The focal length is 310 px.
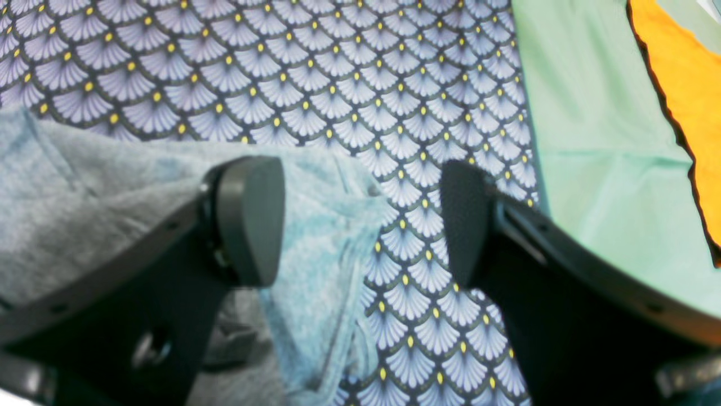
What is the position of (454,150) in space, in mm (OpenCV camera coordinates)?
(76, -43, 254)

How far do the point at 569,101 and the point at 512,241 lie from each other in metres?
0.34

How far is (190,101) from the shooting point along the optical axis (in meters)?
0.21

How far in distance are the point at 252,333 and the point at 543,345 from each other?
11.3cm

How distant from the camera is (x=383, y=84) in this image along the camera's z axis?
25.9cm

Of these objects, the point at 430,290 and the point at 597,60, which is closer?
the point at 430,290

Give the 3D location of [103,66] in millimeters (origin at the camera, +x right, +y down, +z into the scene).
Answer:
(-167, -88, 197)

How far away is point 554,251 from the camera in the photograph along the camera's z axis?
0.07 meters

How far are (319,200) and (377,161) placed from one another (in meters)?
0.07

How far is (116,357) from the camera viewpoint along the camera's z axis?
0.181 ft

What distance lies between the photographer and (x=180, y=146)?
0.617 ft

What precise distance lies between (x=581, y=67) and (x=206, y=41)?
39.2cm

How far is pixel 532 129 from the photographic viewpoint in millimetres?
278

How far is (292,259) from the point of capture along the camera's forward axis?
171mm

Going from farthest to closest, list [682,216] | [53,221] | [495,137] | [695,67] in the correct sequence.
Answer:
1. [695,67]
2. [682,216]
3. [495,137]
4. [53,221]

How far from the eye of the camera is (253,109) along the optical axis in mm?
219

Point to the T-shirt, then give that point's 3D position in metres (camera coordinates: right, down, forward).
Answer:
(315, 237), at (-0.027, 0.020, 0.182)

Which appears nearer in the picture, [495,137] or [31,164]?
[31,164]
